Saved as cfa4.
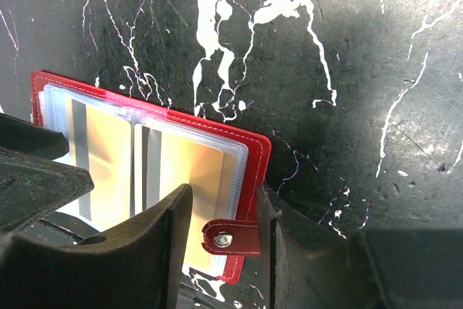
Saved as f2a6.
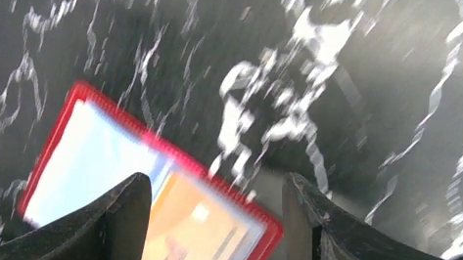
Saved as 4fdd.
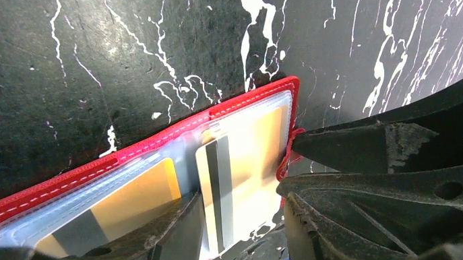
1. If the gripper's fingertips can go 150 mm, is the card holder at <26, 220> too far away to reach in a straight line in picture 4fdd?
no
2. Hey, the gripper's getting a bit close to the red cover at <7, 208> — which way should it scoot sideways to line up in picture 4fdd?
left
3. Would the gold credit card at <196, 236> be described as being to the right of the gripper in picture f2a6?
no
